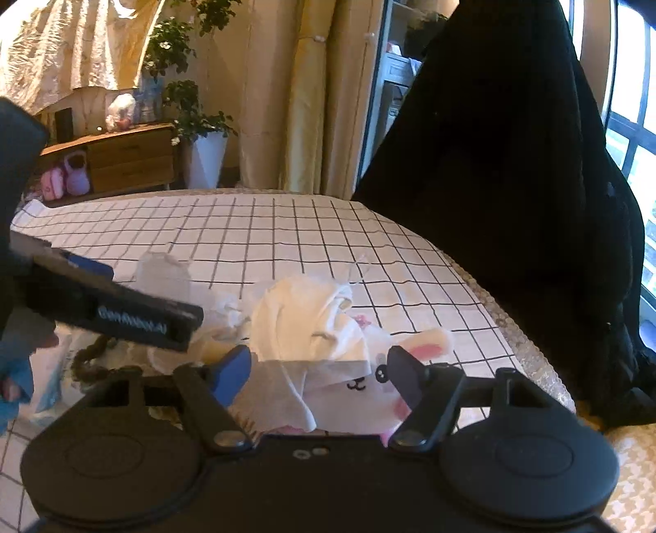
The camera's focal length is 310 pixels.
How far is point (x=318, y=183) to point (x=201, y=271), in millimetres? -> 1387 millimetres
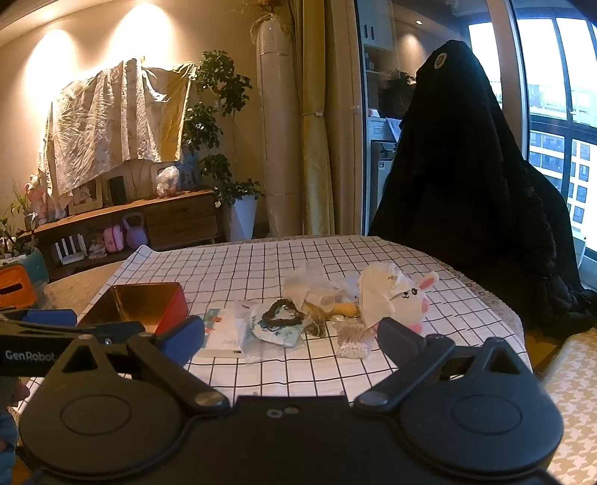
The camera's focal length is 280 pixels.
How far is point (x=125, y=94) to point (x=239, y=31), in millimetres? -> 994 millimetres
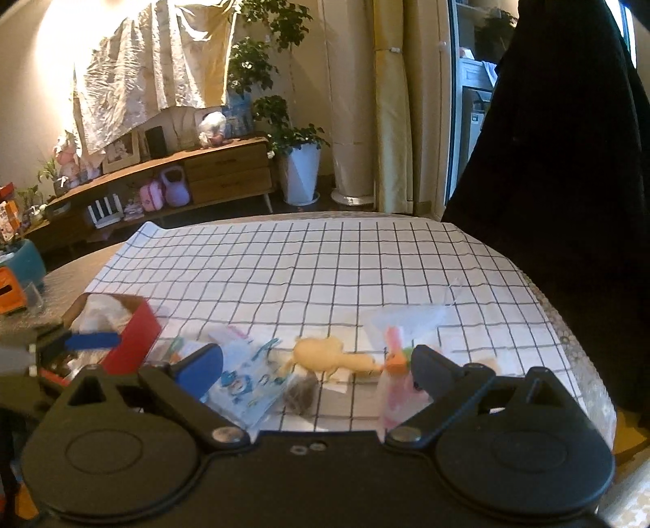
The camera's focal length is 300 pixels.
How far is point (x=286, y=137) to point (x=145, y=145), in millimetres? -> 993 millimetres
